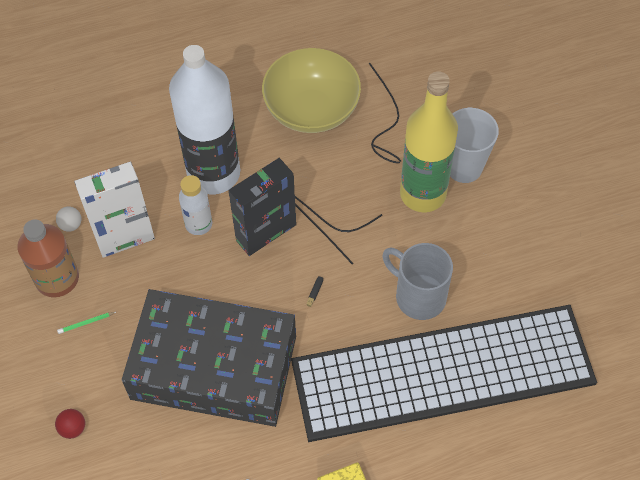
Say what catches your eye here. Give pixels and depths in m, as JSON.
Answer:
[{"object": "box", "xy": [263, 206], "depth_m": 1.692}, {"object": "bottle", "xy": [48, 259], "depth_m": 1.660}]

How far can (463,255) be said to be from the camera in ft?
5.855

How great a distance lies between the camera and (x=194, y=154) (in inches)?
68.67

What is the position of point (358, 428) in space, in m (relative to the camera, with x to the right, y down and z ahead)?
(0.056, 0.272, 1.635)

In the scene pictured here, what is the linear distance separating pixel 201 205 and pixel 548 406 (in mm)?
600

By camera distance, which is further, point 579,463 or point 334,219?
point 334,219

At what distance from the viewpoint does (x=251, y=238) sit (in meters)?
1.745

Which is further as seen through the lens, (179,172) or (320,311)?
(179,172)

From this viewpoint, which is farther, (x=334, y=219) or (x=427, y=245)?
(x=334, y=219)

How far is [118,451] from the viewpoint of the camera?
163.6 cm

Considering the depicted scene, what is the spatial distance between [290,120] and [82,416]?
0.603m

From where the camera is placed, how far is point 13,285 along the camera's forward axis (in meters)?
1.766

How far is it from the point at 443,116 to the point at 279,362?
0.424 metres

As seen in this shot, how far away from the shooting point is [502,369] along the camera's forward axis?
167.7cm

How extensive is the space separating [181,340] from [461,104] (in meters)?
0.647

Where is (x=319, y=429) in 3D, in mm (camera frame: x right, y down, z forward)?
(-1, 273, 1631)

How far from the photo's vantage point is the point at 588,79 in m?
1.947

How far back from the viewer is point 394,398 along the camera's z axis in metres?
1.653
